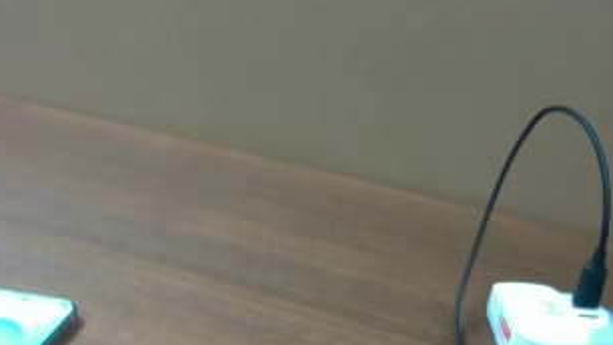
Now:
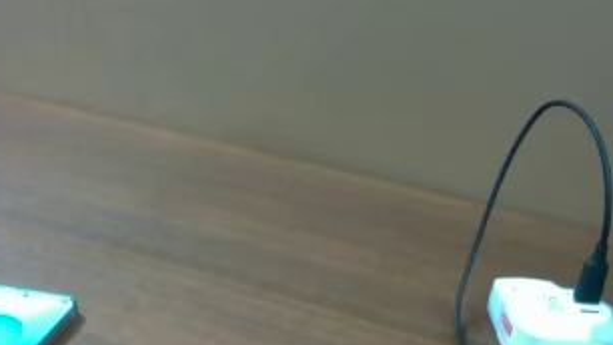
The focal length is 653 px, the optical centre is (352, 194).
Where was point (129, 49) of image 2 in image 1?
[128, 53]
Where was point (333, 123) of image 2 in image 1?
[332, 127]
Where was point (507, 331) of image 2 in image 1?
[506, 336]
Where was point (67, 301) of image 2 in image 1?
[66, 305]
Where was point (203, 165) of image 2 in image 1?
[202, 169]
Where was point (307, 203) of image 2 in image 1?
[306, 207]
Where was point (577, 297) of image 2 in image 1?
[576, 302]
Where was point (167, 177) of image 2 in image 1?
[166, 181]
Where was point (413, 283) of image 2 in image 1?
[412, 288]
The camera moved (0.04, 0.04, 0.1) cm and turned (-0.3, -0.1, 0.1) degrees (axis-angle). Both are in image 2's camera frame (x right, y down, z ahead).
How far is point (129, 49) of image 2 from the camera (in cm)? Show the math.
Match in image 1: (128, 53)
Lens distortion: small
With the camera's turn undone = (128, 53) rotated by (0.3, 0.1, -0.1) degrees = (129, 50)
Shift in y = 50 - 49 = 1 px, too small to triangulate
Depth ~ 68.5 cm
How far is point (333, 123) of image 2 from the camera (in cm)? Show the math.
Match in image 1: (332, 127)
Lens distortion: small
With the camera's turn undone = (332, 127) rotated by (0.3, 0.1, -0.1) degrees = (333, 124)
Shift in y = 124 - 123 = 1 px, too small to triangulate
Depth ~ 64.9 cm
